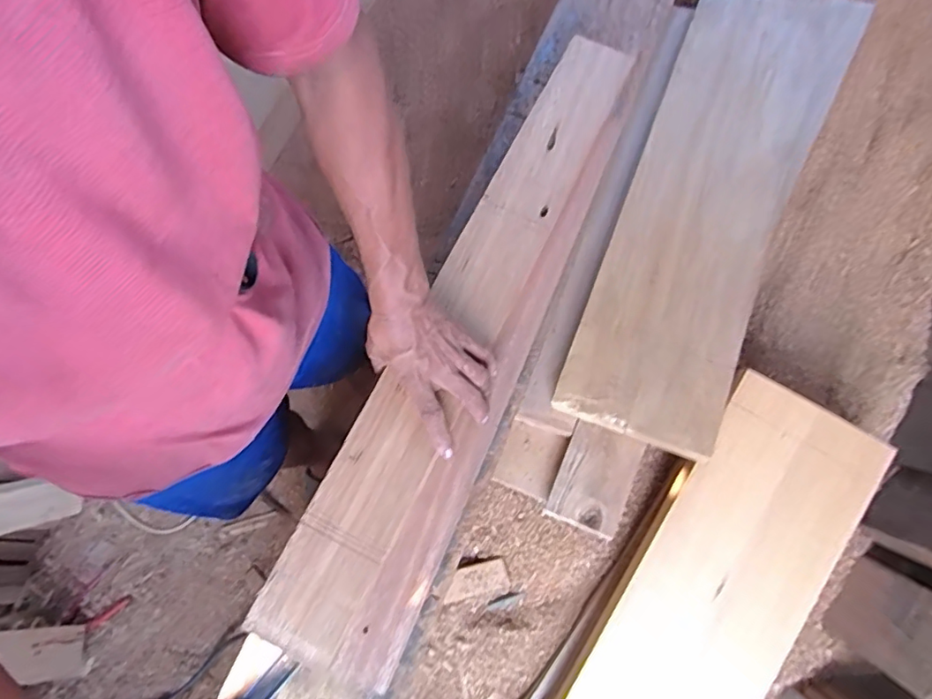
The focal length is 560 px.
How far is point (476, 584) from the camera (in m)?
0.787
